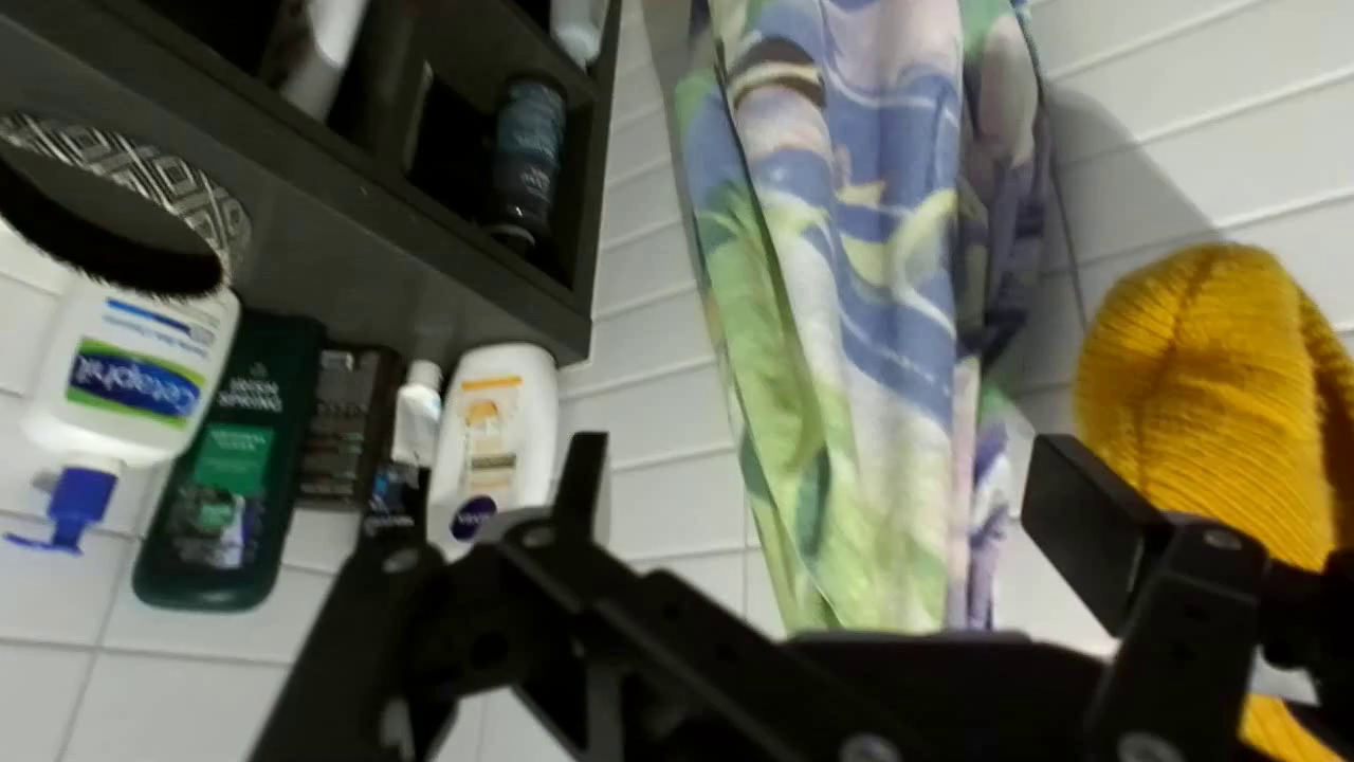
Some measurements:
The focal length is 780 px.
the black container real-world length: 13.7 cm
less depth (the dark green bottle vs the beanie): the beanie
